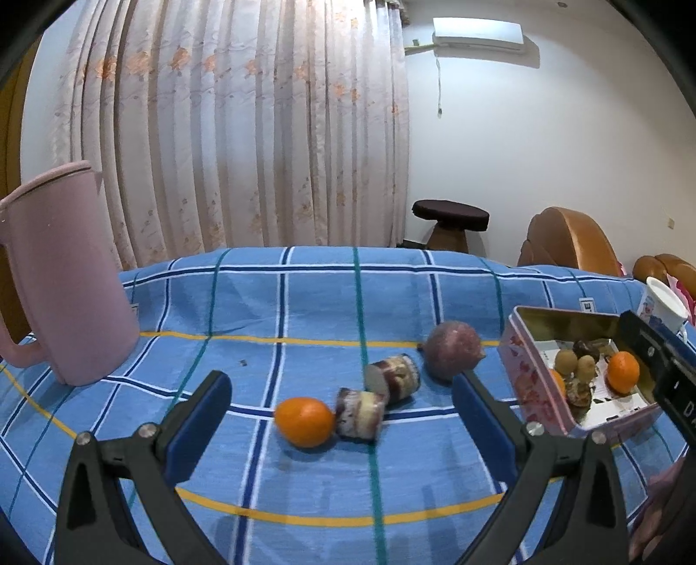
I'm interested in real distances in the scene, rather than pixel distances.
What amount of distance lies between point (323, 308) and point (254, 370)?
90mm

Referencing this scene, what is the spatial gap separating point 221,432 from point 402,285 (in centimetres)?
21.2

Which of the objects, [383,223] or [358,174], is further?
[383,223]

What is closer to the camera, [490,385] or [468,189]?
[490,385]

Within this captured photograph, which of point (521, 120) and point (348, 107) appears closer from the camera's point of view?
point (348, 107)

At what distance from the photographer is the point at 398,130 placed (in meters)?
1.874

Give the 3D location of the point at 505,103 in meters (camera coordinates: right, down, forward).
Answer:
(1.412, -1.663, 1.483)

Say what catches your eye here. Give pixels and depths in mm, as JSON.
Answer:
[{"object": "round purple fruit", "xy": [452, 357], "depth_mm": 188}, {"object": "cloth-covered counter", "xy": [305, 304], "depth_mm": 264}]

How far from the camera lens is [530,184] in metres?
1.722

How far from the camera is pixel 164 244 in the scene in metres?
0.754

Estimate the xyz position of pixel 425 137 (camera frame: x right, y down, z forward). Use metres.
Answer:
(0.775, -1.449, 2.015)

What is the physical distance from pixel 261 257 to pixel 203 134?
84.1cm

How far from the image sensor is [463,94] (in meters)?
1.638

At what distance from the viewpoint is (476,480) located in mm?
125

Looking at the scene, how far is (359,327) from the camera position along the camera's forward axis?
255mm

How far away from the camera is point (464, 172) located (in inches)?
78.77

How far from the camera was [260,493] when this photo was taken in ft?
0.409

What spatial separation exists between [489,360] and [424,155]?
7.885 feet
